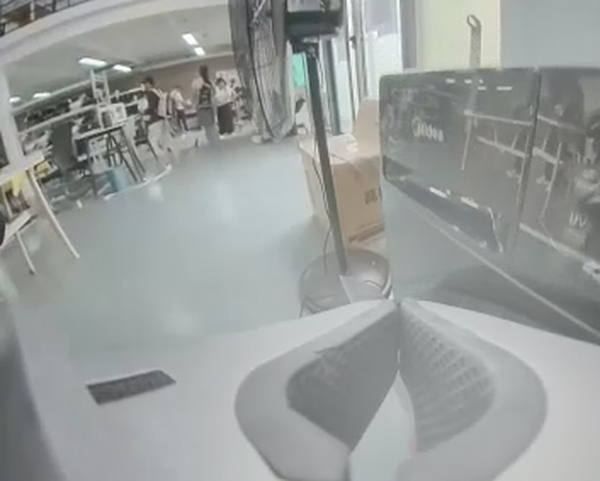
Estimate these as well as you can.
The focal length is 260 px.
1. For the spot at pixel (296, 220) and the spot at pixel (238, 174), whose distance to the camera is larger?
The spot at pixel (238, 174) sits farther back.
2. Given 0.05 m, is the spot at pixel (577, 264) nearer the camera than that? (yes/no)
no
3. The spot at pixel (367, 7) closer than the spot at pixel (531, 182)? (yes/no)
no
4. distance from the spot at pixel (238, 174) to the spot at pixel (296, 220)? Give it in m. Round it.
About 1.5 m.
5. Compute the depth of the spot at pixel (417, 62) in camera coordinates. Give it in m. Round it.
Somewhere near 1.4 m.
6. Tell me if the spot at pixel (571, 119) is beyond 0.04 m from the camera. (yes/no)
yes
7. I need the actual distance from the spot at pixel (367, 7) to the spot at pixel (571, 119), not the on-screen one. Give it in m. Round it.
That's roughly 2.5 m.
